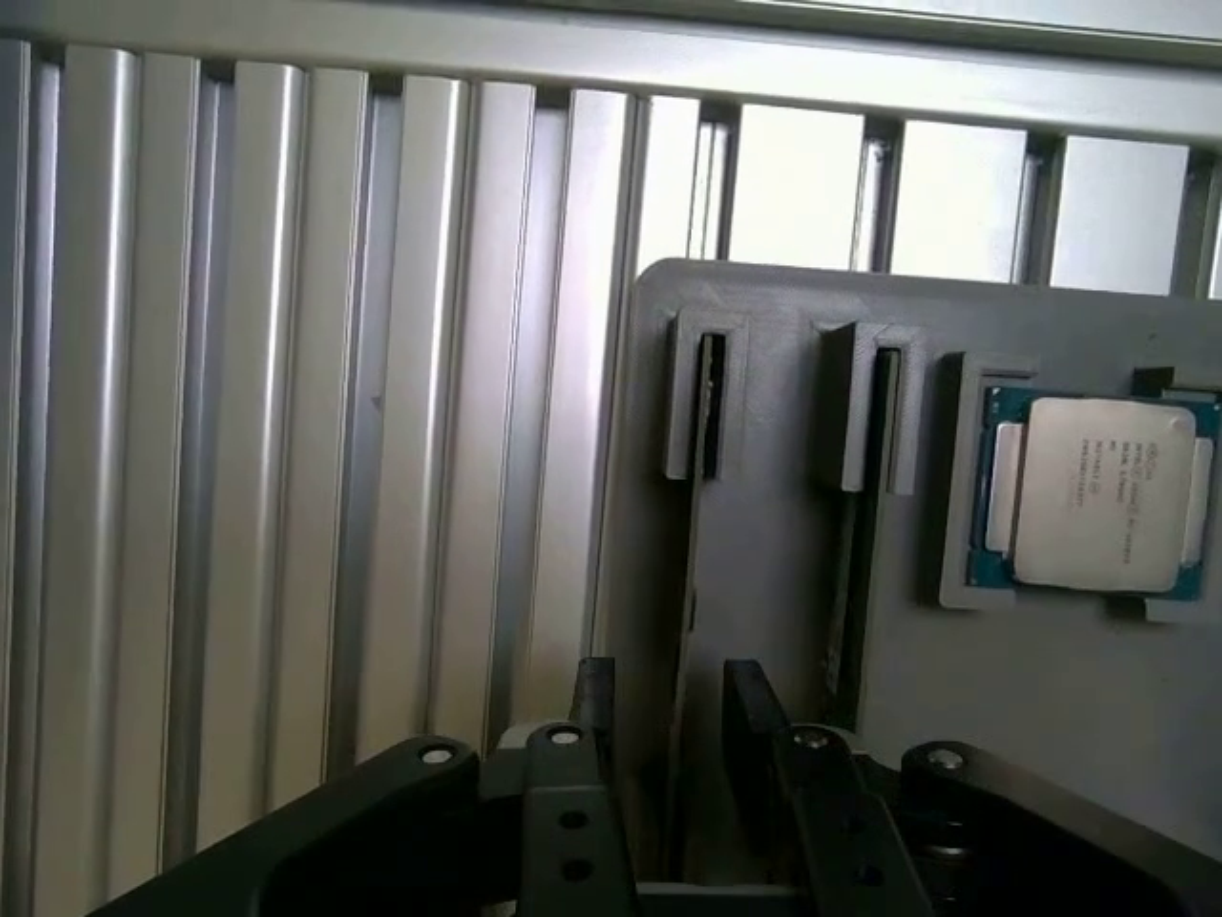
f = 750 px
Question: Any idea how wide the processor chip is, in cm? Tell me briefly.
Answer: The processor chip is roughly 3.9 centimeters across.

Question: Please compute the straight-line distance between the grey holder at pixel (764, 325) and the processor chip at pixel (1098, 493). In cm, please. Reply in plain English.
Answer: Straight-line distance, the grey holder to the processor chip: 8.2 centimeters.

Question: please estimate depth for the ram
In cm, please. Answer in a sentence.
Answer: From where the picture was taken, the ram is about 15.6 centimeters away.

